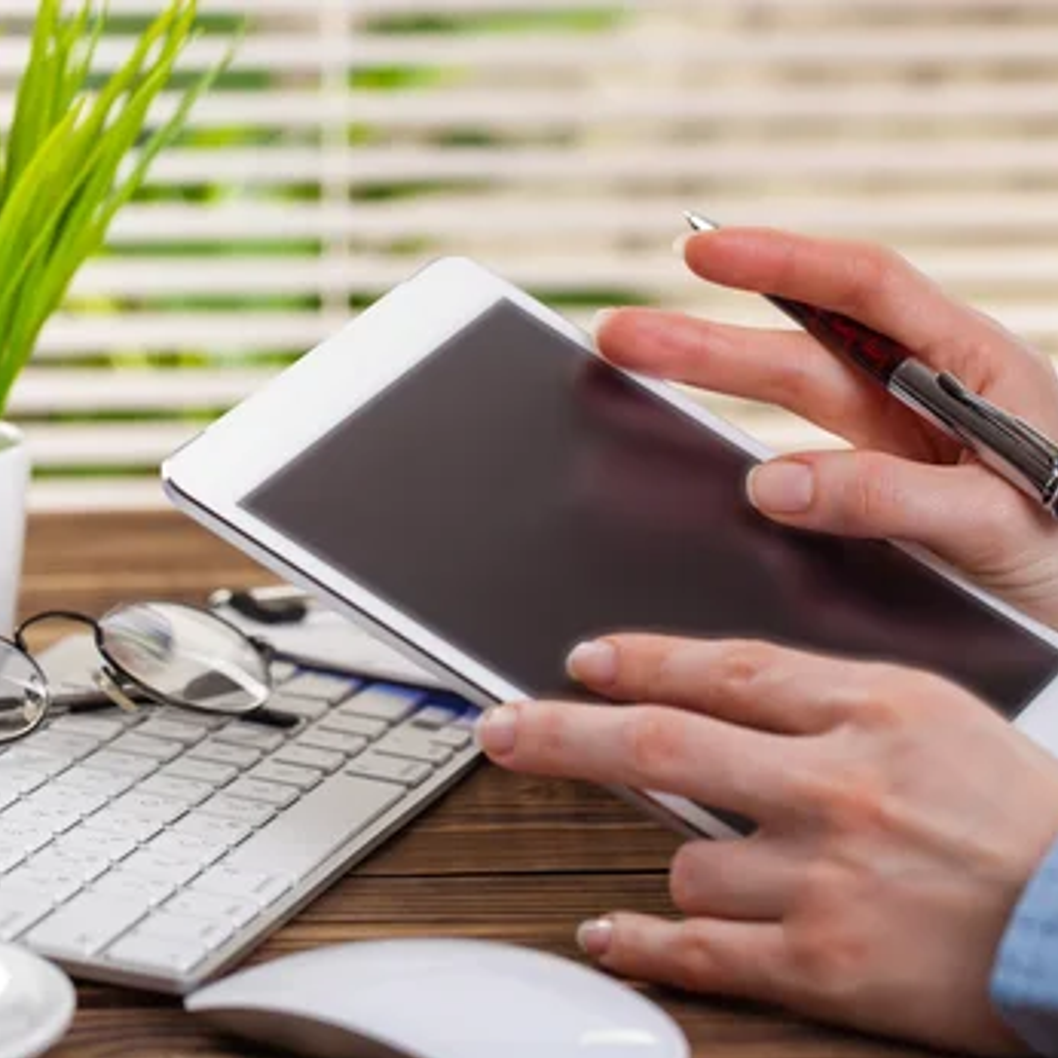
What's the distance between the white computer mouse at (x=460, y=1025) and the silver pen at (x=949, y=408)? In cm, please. 25.0
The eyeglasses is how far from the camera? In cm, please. 89.5
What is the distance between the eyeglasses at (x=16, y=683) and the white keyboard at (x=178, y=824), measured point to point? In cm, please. 9.4
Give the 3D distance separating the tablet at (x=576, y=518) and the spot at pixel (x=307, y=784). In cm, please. 9.1
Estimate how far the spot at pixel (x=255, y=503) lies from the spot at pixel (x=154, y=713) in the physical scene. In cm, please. 11.5
